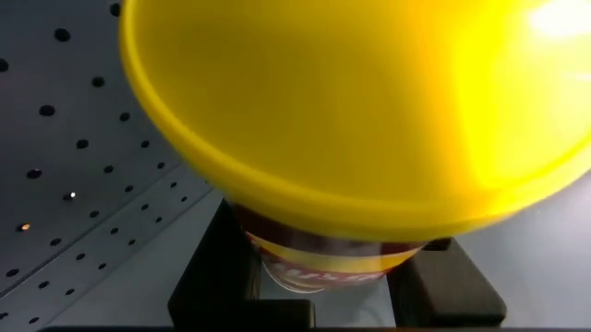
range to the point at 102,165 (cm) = 19.0
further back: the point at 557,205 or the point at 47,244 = point at 557,205
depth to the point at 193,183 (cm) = 25.4
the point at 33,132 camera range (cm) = 15.5
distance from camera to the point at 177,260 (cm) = 23.8
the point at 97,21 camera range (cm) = 15.1
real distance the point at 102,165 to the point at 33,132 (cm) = 4.1
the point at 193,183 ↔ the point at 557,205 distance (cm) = 29.7
